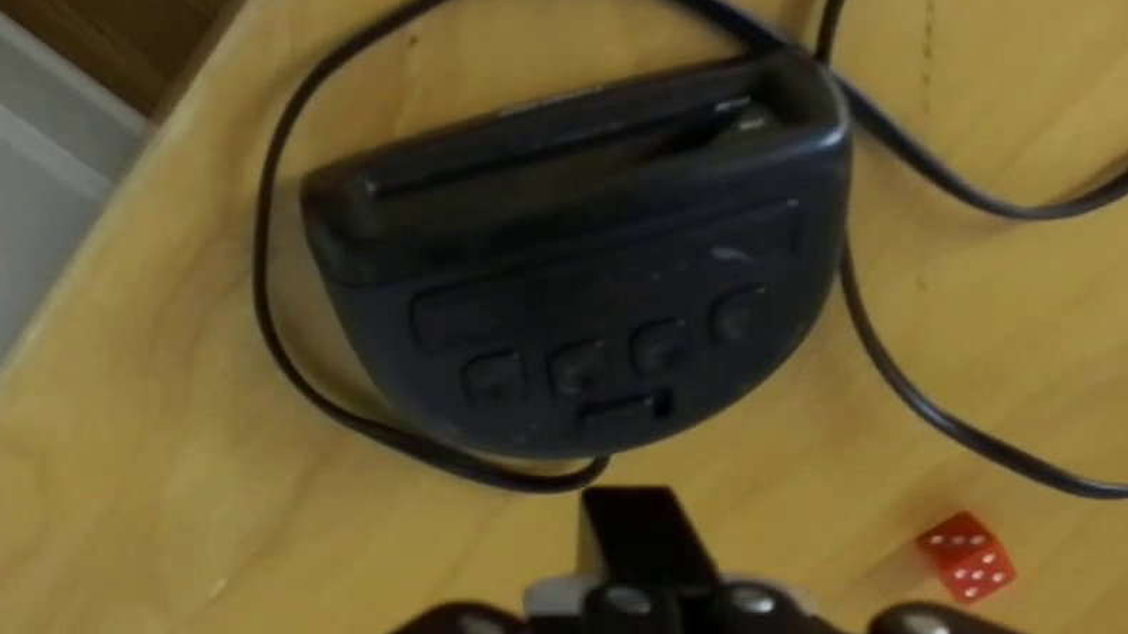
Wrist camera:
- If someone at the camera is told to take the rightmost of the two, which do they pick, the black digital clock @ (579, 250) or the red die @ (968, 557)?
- the red die
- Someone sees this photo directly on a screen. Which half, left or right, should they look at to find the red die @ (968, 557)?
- right
